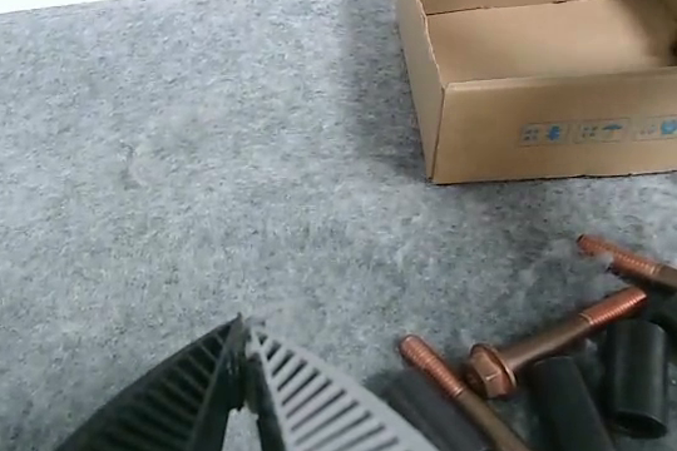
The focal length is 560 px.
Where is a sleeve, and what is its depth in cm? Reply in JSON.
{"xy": [572, 414], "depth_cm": 17.4}
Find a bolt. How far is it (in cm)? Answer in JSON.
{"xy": [488, 426], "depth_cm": 18.0}
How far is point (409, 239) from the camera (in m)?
0.238
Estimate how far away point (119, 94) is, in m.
0.339
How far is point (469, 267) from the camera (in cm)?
22.6
